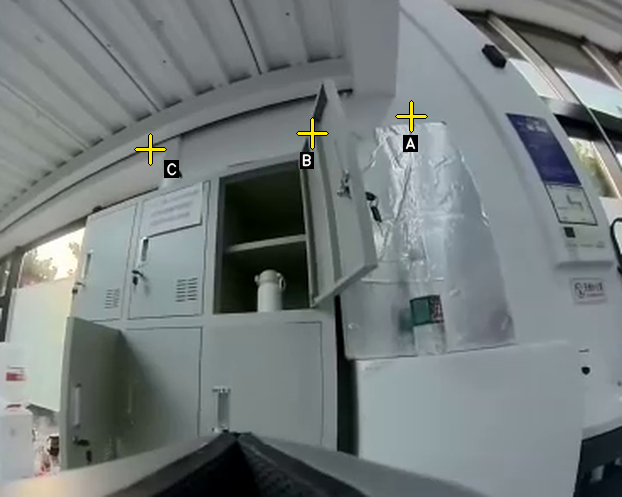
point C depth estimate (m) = 1.533
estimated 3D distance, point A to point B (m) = 1.043
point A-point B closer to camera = point B
